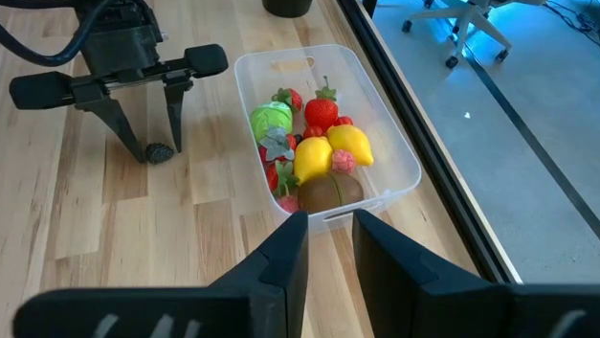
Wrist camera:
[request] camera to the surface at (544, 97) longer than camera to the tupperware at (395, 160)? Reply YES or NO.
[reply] YES
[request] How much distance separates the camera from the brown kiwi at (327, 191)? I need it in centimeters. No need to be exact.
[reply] Somewhere near 30 centimeters.
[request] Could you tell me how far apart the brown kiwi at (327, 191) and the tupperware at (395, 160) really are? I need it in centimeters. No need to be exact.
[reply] My estimate is 9 centimeters.
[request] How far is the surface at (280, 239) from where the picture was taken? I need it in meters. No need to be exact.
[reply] Approximately 0.08 meters.
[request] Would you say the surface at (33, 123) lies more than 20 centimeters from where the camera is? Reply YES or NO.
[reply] YES
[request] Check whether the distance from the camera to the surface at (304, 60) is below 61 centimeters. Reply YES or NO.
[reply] YES
